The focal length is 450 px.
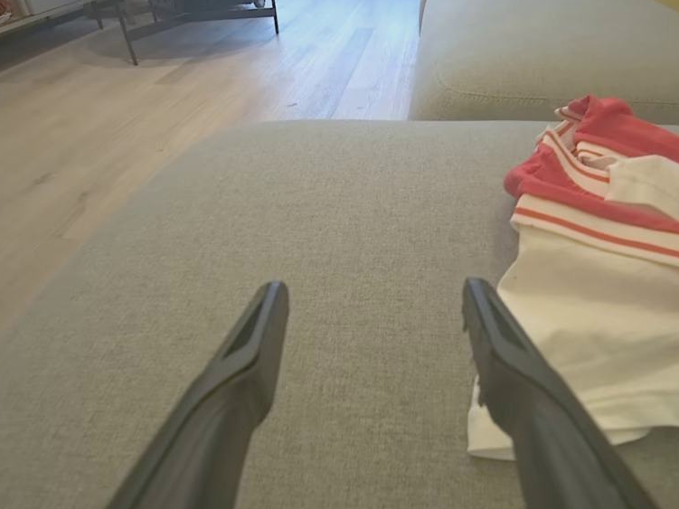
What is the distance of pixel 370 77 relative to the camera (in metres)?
1.451

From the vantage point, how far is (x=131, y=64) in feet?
5.466

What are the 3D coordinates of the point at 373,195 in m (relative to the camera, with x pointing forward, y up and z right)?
(0.310, 0.042, 0.024)

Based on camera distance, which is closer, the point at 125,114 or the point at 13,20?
the point at 125,114

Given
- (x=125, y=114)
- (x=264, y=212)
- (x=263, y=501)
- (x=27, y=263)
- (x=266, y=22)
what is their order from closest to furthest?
(x=263, y=501) < (x=264, y=212) < (x=27, y=263) < (x=125, y=114) < (x=266, y=22)

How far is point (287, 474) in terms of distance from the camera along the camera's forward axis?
6.99 inches

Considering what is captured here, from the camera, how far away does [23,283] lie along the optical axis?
31.83 inches

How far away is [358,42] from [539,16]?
3.705ft

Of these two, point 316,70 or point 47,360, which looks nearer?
point 47,360

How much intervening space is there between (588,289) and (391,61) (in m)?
1.549

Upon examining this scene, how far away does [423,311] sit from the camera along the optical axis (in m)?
0.225

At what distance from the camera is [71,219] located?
94.3 centimetres

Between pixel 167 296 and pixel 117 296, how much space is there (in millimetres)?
32

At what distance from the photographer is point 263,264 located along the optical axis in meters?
0.267

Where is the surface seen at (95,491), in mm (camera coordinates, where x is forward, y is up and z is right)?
(182, -92, -95)

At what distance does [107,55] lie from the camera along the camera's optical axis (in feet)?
5.794

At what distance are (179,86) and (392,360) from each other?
149.6cm

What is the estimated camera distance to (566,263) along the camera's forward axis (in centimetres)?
20.2

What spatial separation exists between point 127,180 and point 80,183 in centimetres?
10.8

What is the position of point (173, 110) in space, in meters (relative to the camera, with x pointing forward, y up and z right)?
(1.316, 0.427, -0.492)

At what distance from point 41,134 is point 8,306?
70.2 cm

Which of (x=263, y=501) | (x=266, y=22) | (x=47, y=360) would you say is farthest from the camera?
(x=266, y=22)

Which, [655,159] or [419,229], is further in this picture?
[419,229]
